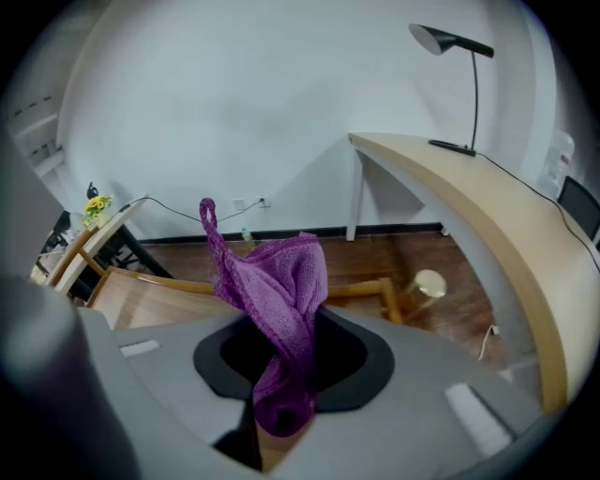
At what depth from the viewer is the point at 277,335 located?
0.07 metres

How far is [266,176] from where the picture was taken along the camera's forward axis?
81.1 cm

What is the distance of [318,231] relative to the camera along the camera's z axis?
104.0cm

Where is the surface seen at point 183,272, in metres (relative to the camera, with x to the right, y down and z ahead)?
(-1.043, 0.336, 1.024)

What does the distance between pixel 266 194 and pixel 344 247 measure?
2.140ft

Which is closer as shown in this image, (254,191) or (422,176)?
(422,176)

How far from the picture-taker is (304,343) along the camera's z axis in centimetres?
7.9

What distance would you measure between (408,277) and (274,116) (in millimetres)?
1190

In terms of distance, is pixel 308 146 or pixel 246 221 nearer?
pixel 308 146

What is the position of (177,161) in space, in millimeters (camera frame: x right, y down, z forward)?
(-870, -519, 745)

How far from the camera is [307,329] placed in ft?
0.28

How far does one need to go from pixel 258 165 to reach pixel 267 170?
0.06m

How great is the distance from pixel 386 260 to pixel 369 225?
0.27m

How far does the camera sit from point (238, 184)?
0.85m

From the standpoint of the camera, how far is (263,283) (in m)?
0.09

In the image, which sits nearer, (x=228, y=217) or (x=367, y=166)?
(x=367, y=166)

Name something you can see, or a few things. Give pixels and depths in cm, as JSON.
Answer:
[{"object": "purple knitted cloth", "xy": [277, 281], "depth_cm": 9.2}]

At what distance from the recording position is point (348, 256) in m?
0.93
